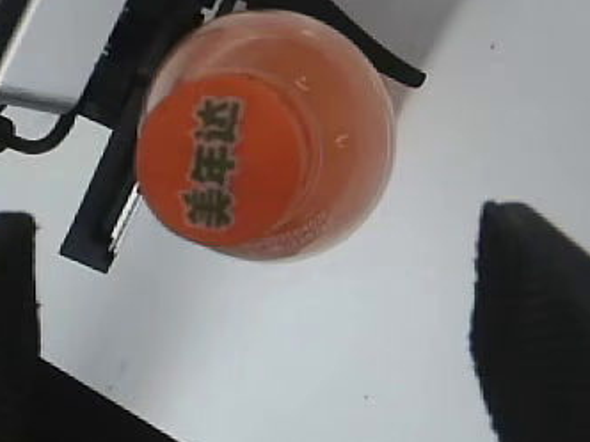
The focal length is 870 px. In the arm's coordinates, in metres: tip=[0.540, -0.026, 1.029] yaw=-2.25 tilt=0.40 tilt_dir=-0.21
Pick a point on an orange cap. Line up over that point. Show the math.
Orange cap: pixel (224, 158)
Spot straight below the gripper: (287, 229)
Offset right in the picture ≈ -0.011 m
Offset up in the picture ≈ 0.012 m
Picture right, in the arm's axes = (cos(yaw), sin(yaw)) = (cos(-2.25), sin(-2.25)) = (-0.628, -0.778)
Picture up, in the arm's axes = (-sin(yaw), cos(yaw)) = (0.778, -0.628)
Move = offset right * picture right + offset up * picture up = -0.011 * (-0.628, -0.778) + 0.012 * (0.778, -0.628) = (0.016, 0.001) m
Target = tip + move = (0.540, -0.026) + (0.016, 0.001) = (0.556, -0.025) m
Distance to move = sqrt(0.016^2 + 0.001^2) = 0.016 m
Already lined up (within 0.02 m)? 0.016 < 0.02, so yes
